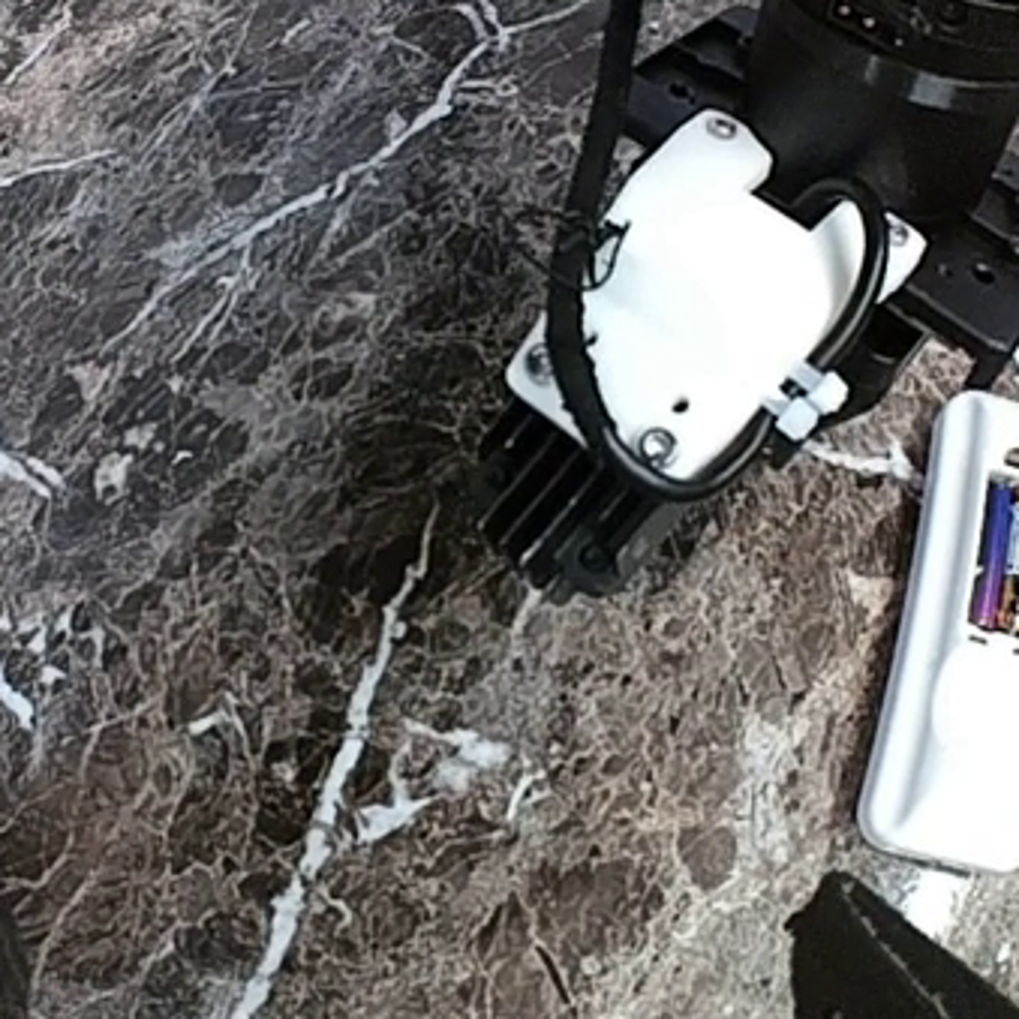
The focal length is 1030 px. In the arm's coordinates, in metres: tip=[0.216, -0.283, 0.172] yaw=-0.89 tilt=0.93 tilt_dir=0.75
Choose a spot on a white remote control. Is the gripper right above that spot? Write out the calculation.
White remote control: pixel (972, 713)
Going straight down, the gripper lands at: (472, 935)
Error right in the picture ≈ 0.129 m
Error up in the picture ≈ 0.041 m
Picture right, in the arm's axes = (cos(yaw), sin(yaw)) = (cos(-0.89), sin(-0.89)) = (0.629, -0.777)
Picture up, in the arm's axes = (-sin(yaw), cos(yaw)) = (0.777, 0.629)
Move = error right × picture right + error up × picture up = 0.129 × (0.629, -0.777) + 0.041 × (0.777, 0.629) = (0.113, -0.074) m
Goal = tip + move = (0.216, -0.283) + (0.113, -0.074) = (0.329, -0.357) m
Length of the move = √(0.113² + (-0.074)²) = 0.135 m
Lined up (within 0.02 m)? 0.135 ≥ 0.02, so no
